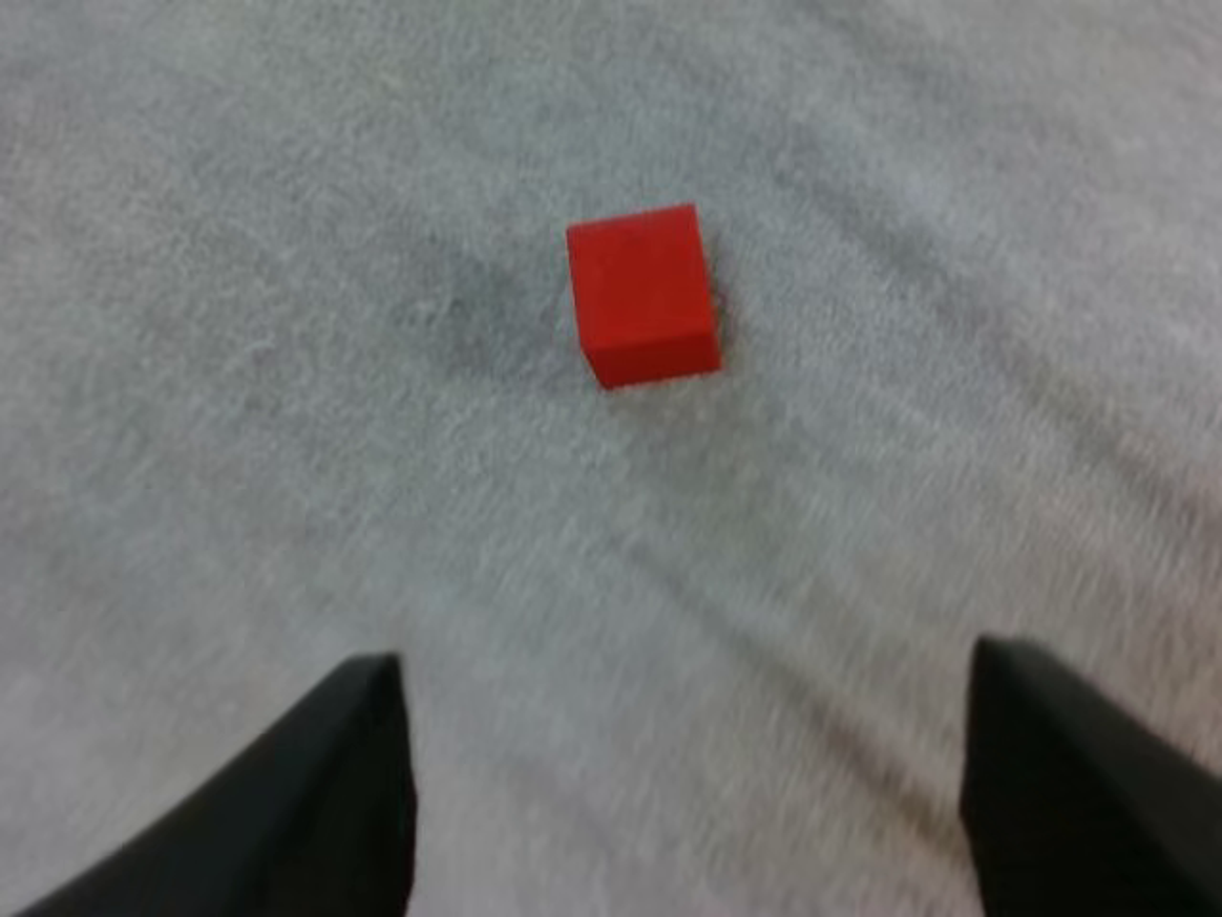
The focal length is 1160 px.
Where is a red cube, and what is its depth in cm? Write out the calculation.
Location: (646, 329)
Endpoints: (627, 216), (655, 378)
Size in pixels = sqrt((655 - 627)**2 + (378 - 216)**2) = 164 px
Physical size ~ 5.1 cm
Depth = focal length * physical size / size in pixels = 1160 * 5.1 / 164 = 36.1 cm
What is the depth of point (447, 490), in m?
0.375
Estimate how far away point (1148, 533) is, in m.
0.343
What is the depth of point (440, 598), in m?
0.366
